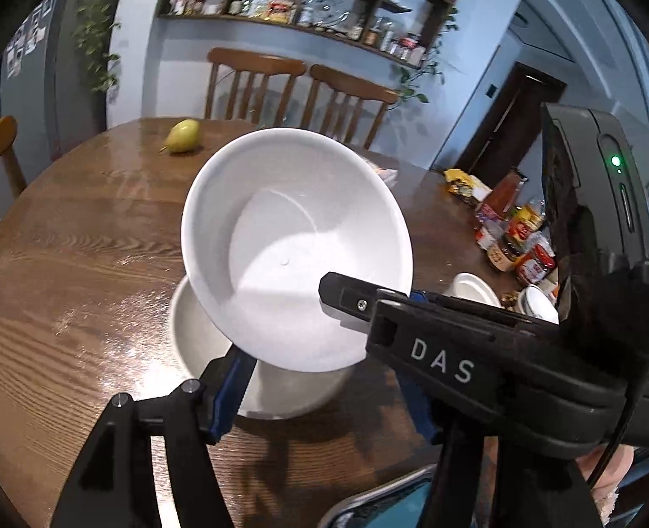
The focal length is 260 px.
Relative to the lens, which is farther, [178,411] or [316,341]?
[316,341]

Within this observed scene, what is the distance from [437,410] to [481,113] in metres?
3.76

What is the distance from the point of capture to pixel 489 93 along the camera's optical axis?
230.0 centimetres

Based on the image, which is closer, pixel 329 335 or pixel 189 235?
pixel 189 235

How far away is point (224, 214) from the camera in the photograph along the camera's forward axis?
13.0cm

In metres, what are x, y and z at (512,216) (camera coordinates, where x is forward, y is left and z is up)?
(0.506, -0.454, 0.118)

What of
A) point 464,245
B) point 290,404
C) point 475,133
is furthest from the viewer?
point 475,133

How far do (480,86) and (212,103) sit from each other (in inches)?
123.40

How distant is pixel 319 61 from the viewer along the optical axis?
99.4cm

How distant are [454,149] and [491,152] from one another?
527 millimetres

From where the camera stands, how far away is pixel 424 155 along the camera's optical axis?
148.9 centimetres

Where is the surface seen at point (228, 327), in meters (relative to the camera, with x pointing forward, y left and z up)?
(0.106, 0.042, -0.027)

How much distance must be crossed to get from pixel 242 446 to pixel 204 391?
5.12 inches

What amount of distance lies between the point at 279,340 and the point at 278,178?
0.295ft

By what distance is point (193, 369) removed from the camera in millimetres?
141

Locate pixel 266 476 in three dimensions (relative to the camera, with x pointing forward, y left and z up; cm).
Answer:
(14.5, 4.4, -16.0)

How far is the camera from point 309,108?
102.4cm

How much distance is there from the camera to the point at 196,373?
14.1 cm

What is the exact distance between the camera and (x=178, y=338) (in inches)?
5.78

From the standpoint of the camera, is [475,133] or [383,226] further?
[475,133]

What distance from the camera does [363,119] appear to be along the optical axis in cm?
121.3

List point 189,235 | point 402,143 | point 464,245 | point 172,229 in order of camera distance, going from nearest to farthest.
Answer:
point 189,235
point 172,229
point 464,245
point 402,143

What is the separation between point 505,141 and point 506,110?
520mm
